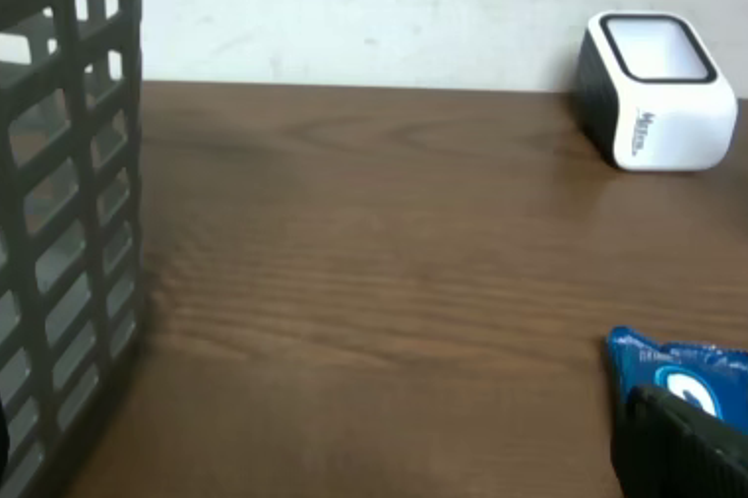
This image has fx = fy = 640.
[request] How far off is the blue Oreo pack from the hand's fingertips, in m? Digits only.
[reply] 0.265
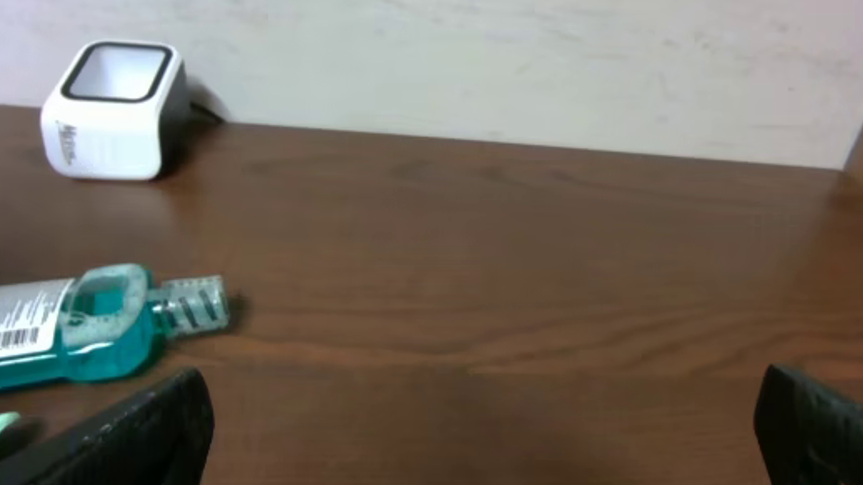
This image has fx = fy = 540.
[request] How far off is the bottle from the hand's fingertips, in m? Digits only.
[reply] 0.256
